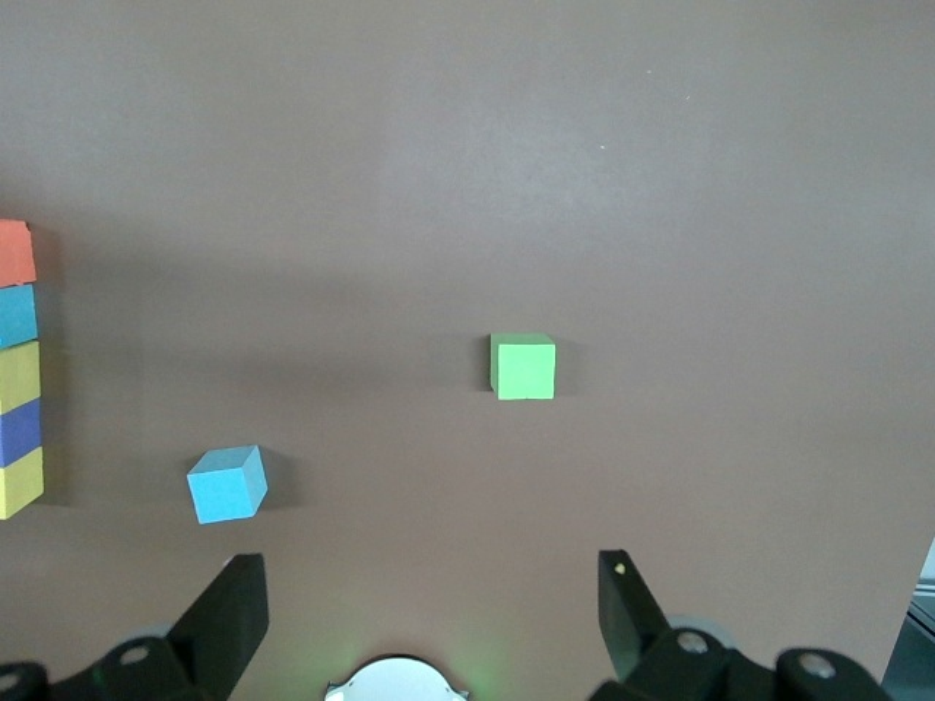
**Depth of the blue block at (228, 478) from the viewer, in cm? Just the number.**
59.0

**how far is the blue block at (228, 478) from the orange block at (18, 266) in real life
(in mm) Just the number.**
299

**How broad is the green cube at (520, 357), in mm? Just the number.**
65

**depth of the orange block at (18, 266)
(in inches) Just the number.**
22.2

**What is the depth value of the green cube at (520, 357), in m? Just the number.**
0.581

